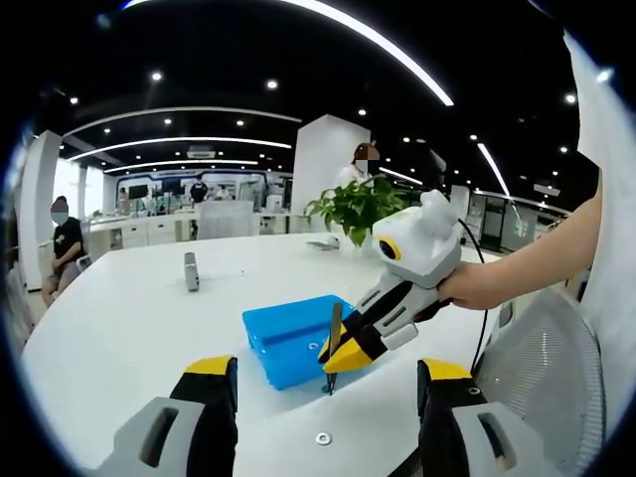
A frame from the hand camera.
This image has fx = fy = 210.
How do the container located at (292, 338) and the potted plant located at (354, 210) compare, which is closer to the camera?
the container

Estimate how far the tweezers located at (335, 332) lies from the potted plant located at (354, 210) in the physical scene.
0.599 m

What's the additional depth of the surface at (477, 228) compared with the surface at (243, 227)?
2.892 m

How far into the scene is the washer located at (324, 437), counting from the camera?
0.155 m

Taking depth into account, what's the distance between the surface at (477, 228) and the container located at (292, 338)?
5.829 m

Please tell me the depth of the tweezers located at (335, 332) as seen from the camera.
0.200 m

